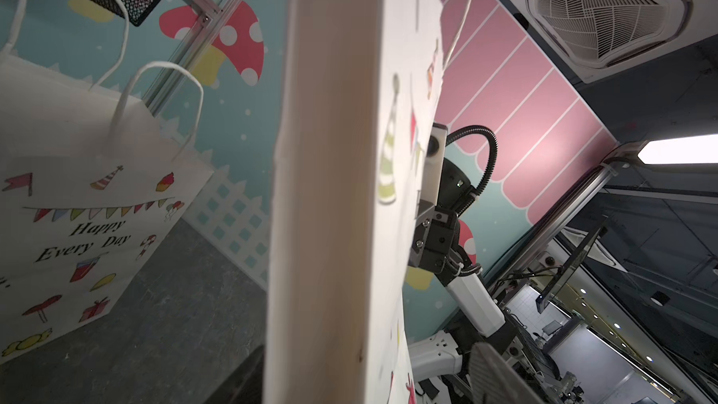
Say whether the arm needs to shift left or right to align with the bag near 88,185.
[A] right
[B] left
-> B
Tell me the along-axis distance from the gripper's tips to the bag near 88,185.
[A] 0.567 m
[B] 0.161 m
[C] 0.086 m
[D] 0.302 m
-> B
